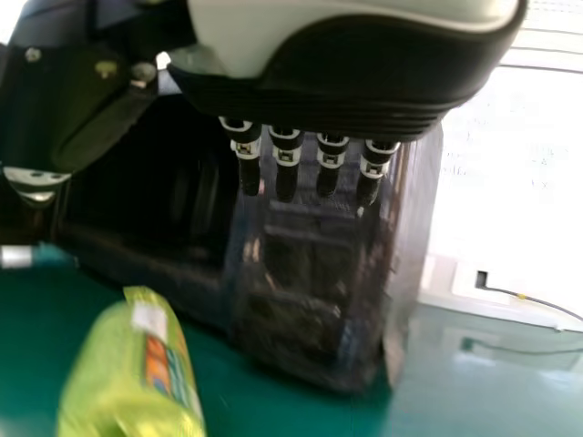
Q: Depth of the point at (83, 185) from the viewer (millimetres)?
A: 447 millimetres
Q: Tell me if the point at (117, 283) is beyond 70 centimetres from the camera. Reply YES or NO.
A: NO
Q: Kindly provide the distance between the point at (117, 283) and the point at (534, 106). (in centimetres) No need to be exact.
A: 74 centimetres
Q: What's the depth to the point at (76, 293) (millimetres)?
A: 301 millimetres
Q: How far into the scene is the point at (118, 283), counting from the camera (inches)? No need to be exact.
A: 14 inches
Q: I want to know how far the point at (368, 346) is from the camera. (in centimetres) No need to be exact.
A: 21 centimetres
